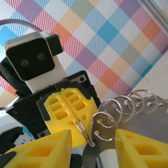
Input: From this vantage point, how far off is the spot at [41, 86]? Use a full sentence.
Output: From where the picture was taken, the spot at [41, 86] is about 18.0 cm away.
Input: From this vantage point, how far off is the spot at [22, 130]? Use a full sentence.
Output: From where the picture was taken, the spot at [22, 130] is about 45.4 cm away.
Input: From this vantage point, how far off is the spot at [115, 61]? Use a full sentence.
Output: From where the picture was taken, the spot at [115, 61] is about 75.0 cm away.
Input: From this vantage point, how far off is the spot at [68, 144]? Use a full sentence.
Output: From where the picture was taken, the spot at [68, 144] is about 8.6 cm away.
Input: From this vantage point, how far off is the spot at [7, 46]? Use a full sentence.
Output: From where the picture was taken, the spot at [7, 46] is about 13.9 cm away.
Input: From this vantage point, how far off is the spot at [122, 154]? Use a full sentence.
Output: From where the picture was taken, the spot at [122, 154] is about 7.3 cm away.
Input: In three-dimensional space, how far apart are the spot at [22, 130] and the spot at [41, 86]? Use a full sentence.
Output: As the crow flies, the spot at [22, 130] to the spot at [41, 86] is 34.3 cm.
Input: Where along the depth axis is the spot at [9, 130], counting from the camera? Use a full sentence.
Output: The spot at [9, 130] has a depth from the camera of 43.9 cm.
